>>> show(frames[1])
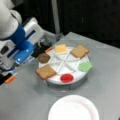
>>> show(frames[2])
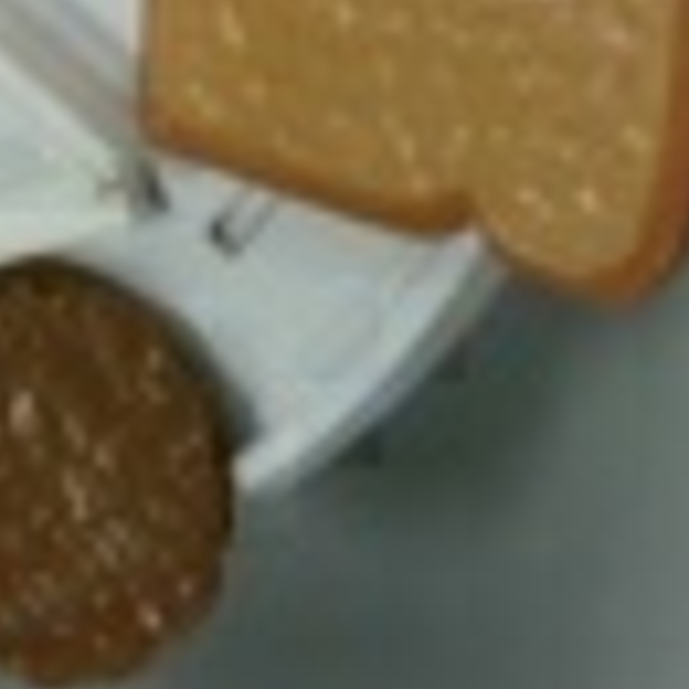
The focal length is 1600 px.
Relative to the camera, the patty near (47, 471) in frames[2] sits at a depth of 26.2 centimeters.
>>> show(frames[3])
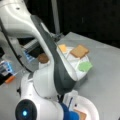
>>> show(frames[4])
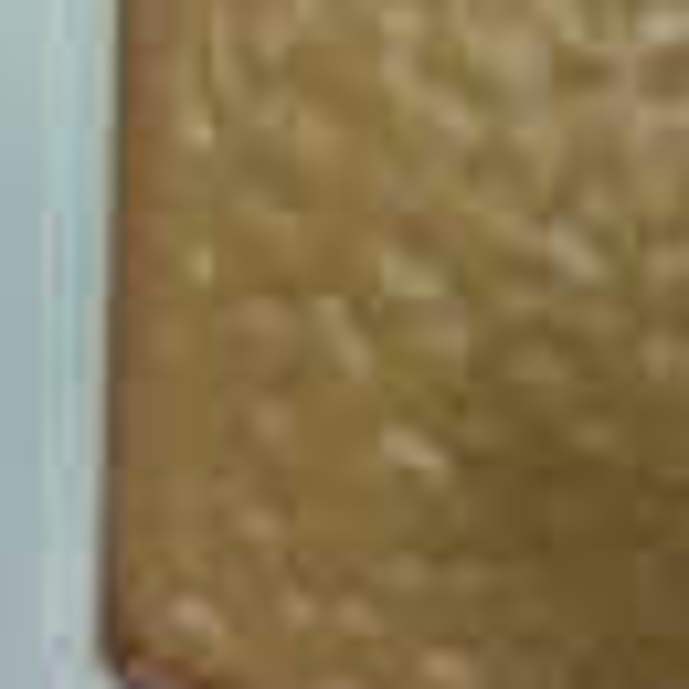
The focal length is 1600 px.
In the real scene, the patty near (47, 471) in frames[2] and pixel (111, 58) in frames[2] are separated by 6.9 centimeters, point to point.
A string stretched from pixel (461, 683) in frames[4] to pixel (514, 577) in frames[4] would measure 1.0 centimeters.
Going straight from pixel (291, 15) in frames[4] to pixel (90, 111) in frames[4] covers 3.9 centimeters.
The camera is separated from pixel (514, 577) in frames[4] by 11.3 centimeters.
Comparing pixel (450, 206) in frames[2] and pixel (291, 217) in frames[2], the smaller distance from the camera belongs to pixel (450, 206) in frames[2].
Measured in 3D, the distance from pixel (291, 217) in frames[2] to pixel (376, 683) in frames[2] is 17.2 centimeters.
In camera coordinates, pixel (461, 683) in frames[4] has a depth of 11.7 centimeters.
